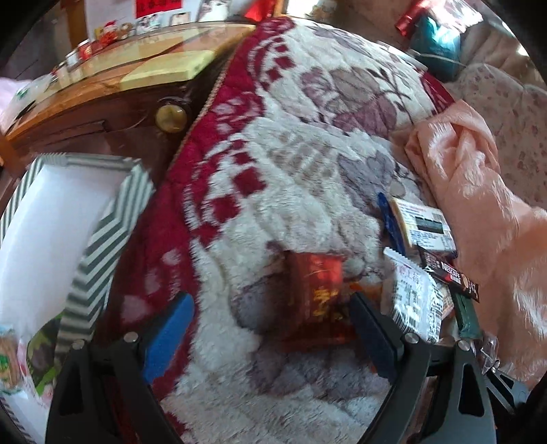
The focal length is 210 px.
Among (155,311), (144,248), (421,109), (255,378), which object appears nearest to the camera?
(255,378)

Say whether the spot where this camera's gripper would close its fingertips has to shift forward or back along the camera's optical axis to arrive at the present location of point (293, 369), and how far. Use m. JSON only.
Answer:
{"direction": "back", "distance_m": 0.021}

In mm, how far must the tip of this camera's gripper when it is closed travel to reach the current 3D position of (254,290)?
15

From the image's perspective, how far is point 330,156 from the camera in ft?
0.692

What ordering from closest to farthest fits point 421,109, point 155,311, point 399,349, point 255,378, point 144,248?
point 399,349 < point 255,378 < point 155,311 < point 144,248 < point 421,109

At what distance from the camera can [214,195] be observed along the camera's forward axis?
0.172 m

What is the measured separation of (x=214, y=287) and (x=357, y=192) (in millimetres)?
158

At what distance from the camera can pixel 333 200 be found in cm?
18.3

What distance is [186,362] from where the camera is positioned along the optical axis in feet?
0.360

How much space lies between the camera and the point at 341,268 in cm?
13.2

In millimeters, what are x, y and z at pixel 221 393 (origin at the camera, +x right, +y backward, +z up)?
(-32, -106, -103)

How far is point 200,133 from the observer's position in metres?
0.221

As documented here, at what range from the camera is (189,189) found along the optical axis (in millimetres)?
176

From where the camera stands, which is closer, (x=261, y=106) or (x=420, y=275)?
(x=420, y=275)

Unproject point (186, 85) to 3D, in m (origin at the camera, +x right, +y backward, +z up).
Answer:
(-0.166, -0.311, 0.297)

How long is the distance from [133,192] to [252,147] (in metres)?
0.128

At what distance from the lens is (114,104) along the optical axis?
1.013 ft

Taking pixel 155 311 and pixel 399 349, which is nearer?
pixel 399 349

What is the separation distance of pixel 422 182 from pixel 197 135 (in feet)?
1.031

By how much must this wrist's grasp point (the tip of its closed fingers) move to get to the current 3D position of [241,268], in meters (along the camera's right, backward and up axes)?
(-0.021, -0.016, 0.011)

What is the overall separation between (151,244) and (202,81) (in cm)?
43.0

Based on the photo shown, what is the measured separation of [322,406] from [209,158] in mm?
237

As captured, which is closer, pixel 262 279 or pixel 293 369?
pixel 293 369

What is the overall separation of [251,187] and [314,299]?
0.355 feet

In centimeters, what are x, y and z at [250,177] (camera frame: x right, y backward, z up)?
(-1.8, -18.3, 5.2)

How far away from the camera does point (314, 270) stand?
12.7 cm

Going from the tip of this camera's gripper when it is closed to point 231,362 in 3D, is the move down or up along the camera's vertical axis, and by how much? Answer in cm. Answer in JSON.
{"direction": "down", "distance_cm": 4.2}
